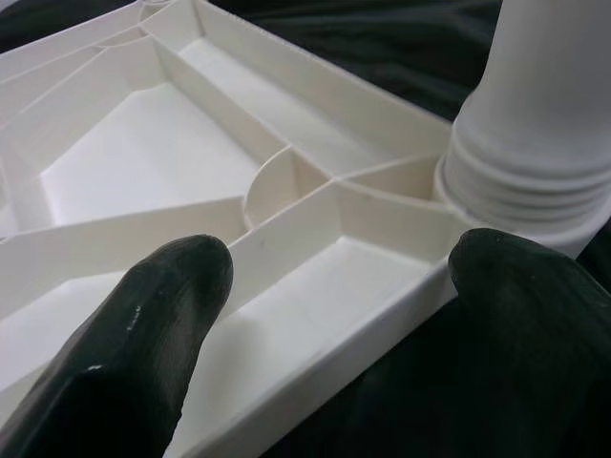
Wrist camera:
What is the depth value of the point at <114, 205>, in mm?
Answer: ~201 millimeters
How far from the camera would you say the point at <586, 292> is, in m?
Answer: ~0.065 meters
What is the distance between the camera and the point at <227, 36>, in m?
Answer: ~0.276 meters
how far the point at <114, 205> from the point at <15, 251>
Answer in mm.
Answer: ~50 millimeters
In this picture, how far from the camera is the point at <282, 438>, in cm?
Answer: ~11.3 centimeters
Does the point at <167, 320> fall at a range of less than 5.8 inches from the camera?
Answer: yes
